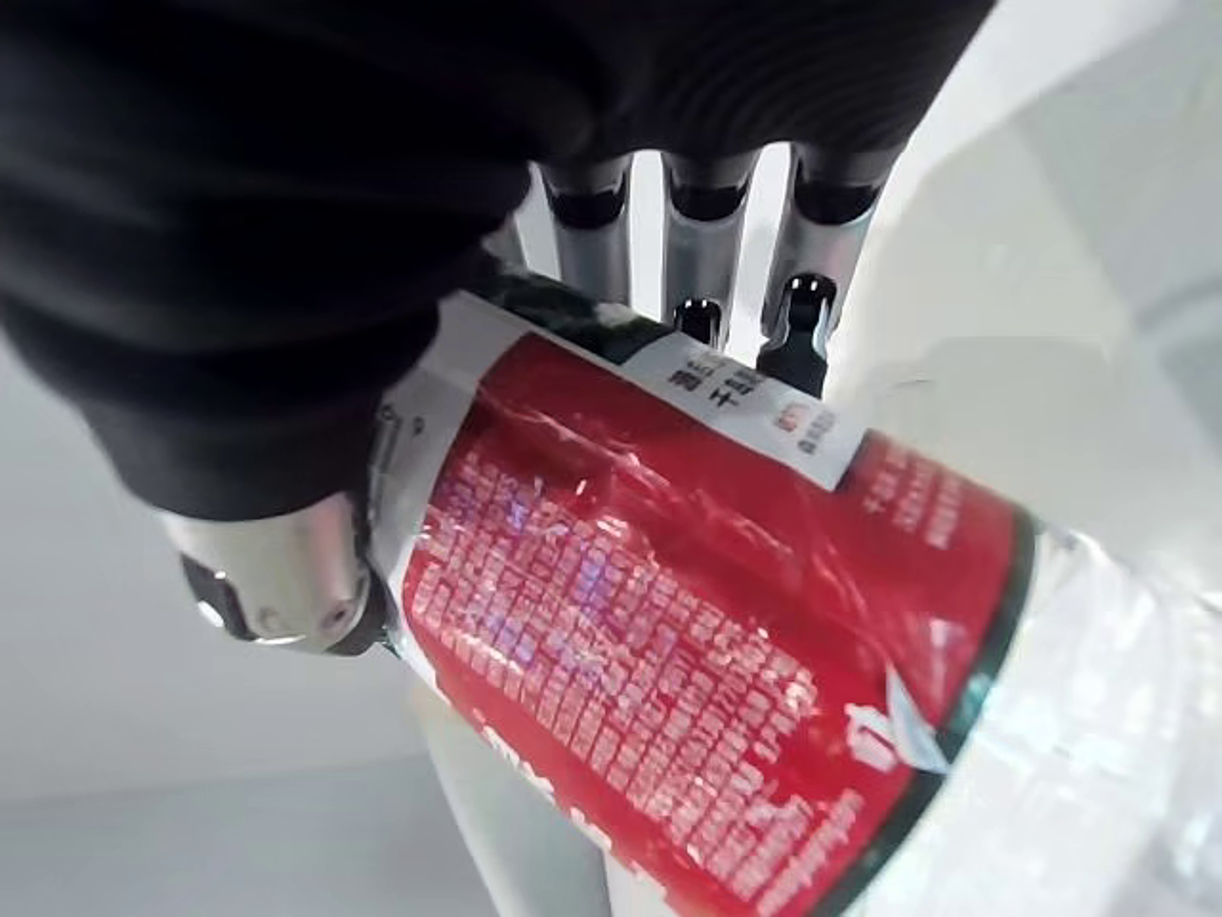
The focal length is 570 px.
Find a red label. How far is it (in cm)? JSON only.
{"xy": [676, 621], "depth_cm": 7.3}
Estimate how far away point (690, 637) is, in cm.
7.3
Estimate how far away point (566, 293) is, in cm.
9.1
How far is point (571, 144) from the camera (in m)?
0.060
